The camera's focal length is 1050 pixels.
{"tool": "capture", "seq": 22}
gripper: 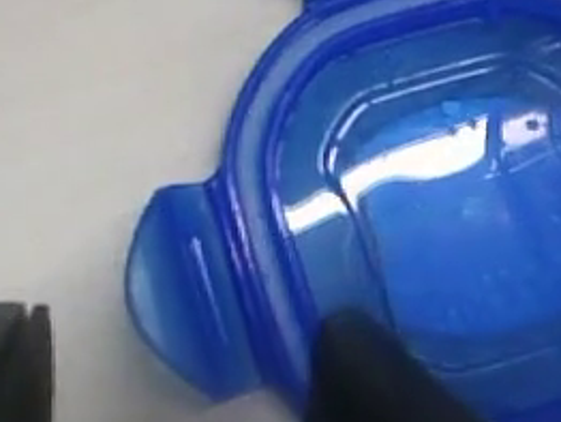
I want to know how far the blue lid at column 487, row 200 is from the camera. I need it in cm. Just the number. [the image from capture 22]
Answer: 18.1
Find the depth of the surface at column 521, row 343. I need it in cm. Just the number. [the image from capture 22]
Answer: 17.8
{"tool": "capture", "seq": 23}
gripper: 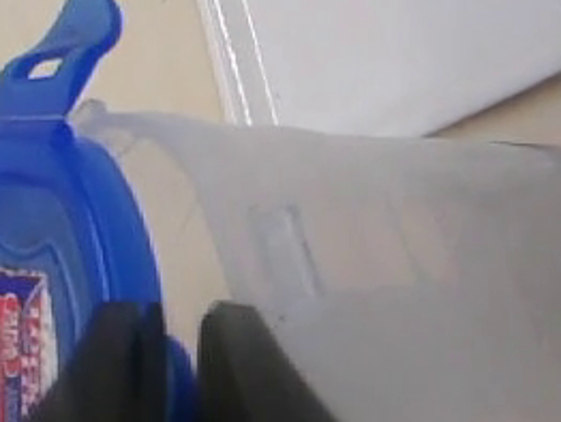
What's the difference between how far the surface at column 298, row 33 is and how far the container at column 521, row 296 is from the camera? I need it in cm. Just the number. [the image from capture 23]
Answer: 18.0
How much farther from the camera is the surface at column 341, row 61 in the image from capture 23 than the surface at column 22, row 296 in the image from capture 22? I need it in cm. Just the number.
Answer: 18.7
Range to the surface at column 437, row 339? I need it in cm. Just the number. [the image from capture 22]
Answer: 17.6
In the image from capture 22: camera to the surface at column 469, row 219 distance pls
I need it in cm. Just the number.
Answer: 18.0
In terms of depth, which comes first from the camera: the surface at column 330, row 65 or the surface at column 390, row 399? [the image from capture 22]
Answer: surface at column 390, row 399
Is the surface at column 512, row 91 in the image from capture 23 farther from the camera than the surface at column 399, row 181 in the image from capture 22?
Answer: yep
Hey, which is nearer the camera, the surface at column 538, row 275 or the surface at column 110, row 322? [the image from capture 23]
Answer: surface at column 110, row 322
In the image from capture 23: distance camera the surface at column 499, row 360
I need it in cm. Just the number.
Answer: 19.0
